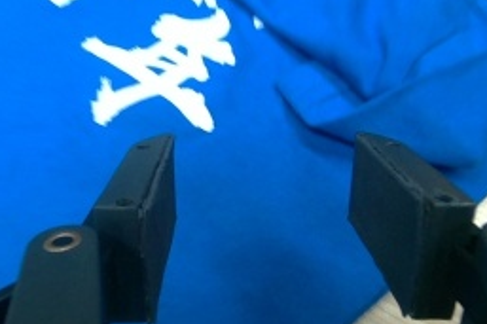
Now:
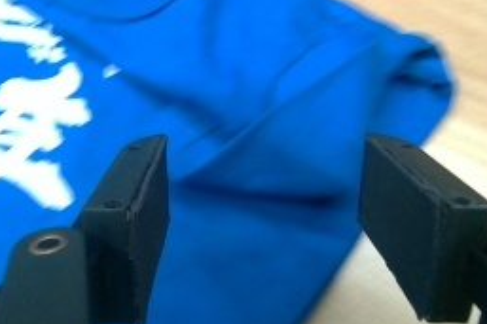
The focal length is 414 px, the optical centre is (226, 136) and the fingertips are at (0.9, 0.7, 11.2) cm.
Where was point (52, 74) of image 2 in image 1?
[202, 17]
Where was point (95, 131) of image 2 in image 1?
[240, 72]
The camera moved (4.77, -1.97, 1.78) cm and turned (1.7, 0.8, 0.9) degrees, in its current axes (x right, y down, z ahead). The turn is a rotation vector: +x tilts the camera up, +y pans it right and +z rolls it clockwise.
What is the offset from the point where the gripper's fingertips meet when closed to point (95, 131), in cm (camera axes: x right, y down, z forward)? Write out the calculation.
Match in image 1: (240, 72)
Lens distortion: small
Corrected for the turn = (240, 72) rotated by (-1.7, -0.8, -0.9) degrees = (233, 84)
Shift in x = 233 - 95 = 138 px
Pixels from centre = 233 - 226 = 7 px
Depth = (focal length * move right - pixels from centre * move ahead) / shift = (414 * 4.77 - 7 * 1.78) / 138 = (1974.78 - 12.46) / 138 = 1962.32 / 138 = 14.2 cm
Right of the camera = (x - centre x) * depth / focal length = (95 - 226) * 14.2 / 414 = -4.5 cm
Down from the camera = (y - centre y) * depth / focal length = (131 - 136) * 14.2 / 414 = -0.2 cm
From the fingertips = (right, down, depth) - fingertips = (-4.5, -0.2, 14.2) - (0.9, 0.7, 11.2) = (-5.4, -0.9, 3.0) cm
Would closing now pinch that exact spot? no
